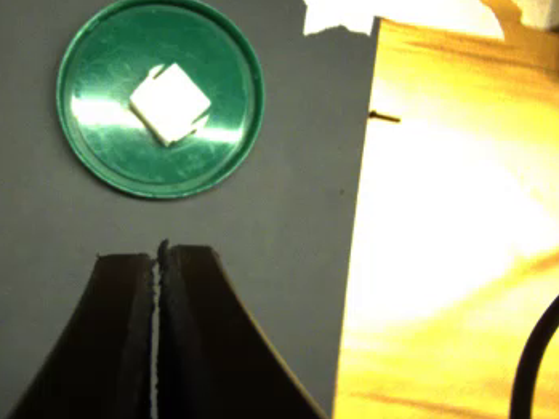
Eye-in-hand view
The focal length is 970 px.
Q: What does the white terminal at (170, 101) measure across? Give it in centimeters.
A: 2.3 cm
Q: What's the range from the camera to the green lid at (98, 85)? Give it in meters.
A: 0.317 m
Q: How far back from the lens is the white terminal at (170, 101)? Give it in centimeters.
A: 31.3 cm
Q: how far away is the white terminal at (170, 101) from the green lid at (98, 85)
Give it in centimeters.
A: 2.4 cm
